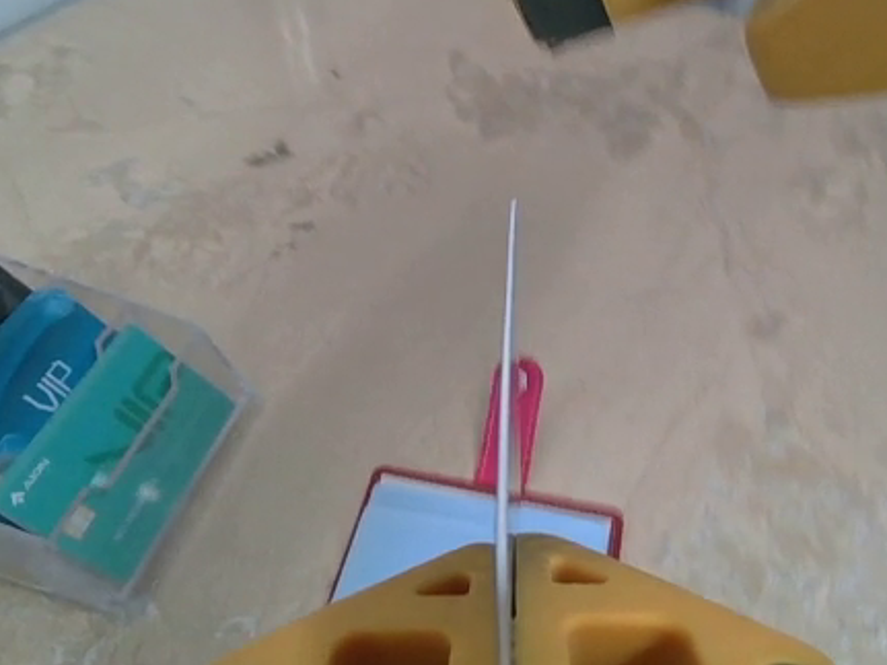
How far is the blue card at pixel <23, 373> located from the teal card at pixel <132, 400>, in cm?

4.1 cm

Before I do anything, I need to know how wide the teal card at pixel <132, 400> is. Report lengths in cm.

5.7 cm

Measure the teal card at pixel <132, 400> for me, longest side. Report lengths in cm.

8.2 cm

